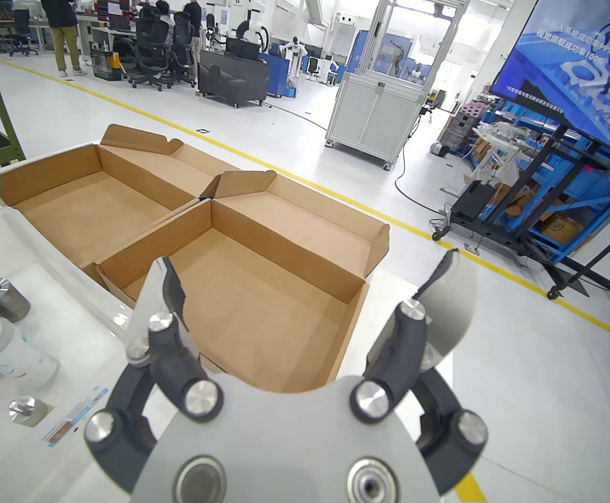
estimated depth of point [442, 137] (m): 3.84
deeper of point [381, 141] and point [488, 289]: point [381, 141]
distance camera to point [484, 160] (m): 2.34
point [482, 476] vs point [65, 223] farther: point [482, 476]
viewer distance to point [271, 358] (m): 0.31
